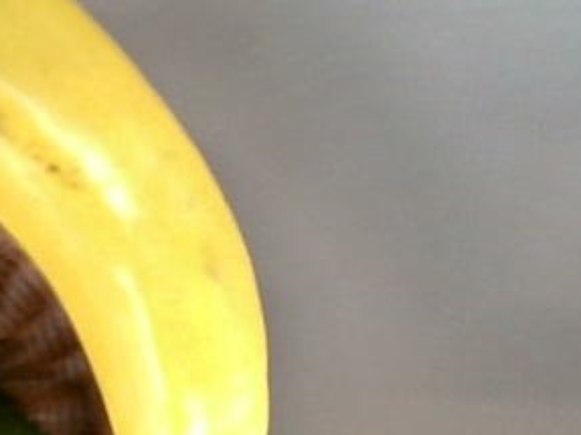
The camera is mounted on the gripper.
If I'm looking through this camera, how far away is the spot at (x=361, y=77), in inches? 10.8 inches
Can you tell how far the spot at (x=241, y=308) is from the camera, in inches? 5.8 inches
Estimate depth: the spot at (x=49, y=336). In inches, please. 10.4 inches
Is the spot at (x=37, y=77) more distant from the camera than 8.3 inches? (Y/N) N
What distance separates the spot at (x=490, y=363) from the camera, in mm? 308 millimeters
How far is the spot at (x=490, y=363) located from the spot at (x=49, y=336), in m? 0.168 meters
